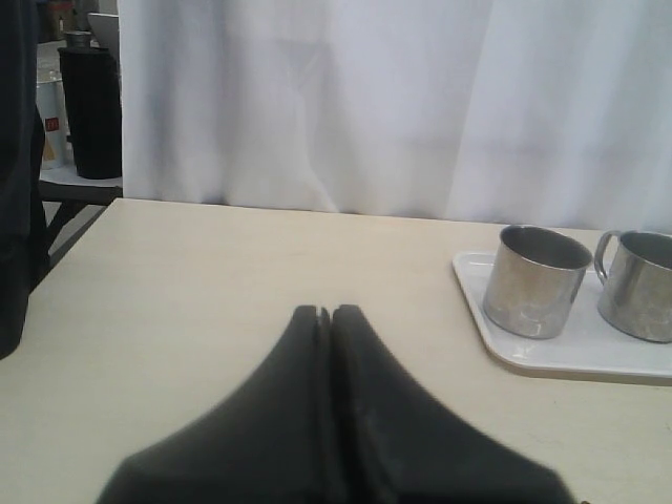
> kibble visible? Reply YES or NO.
NO
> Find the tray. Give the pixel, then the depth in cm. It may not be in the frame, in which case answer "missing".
(567, 356), 45.8 cm
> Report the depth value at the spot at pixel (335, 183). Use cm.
67.6
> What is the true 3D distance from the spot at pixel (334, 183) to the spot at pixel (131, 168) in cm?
26.0
